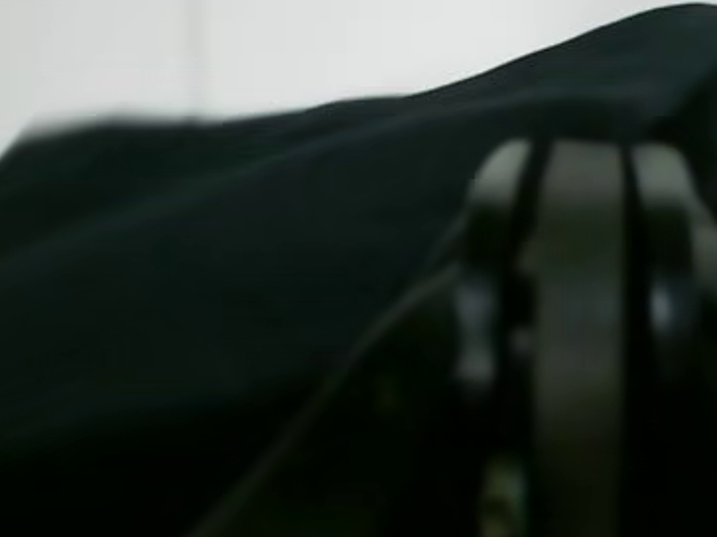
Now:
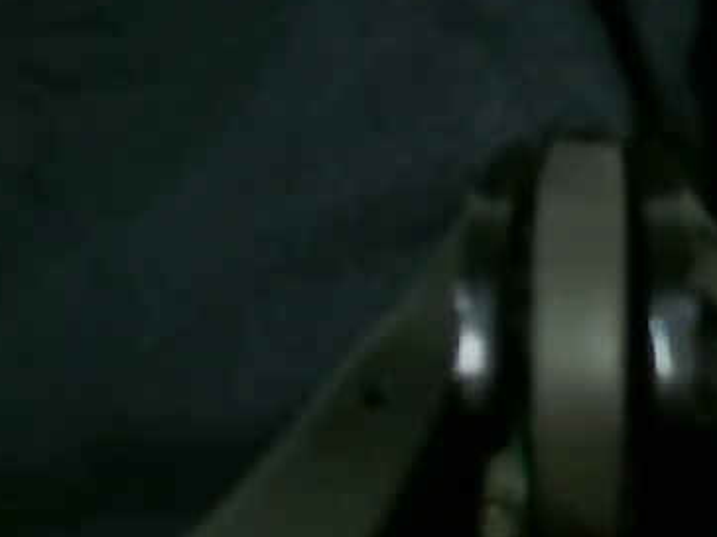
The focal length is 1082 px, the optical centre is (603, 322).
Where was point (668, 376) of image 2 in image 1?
moved
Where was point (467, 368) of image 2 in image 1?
on the gripper
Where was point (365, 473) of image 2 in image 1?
on the gripper
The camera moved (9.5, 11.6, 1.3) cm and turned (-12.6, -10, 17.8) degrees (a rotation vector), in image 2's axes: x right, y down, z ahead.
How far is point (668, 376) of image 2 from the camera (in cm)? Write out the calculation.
Same point in image 1: it moved, so can't triangulate
Depth: about 9.5 cm
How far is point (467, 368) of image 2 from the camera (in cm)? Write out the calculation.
Same point in image 1: it moves with the camera, so can't triangulate
Depth: about 9.2 cm
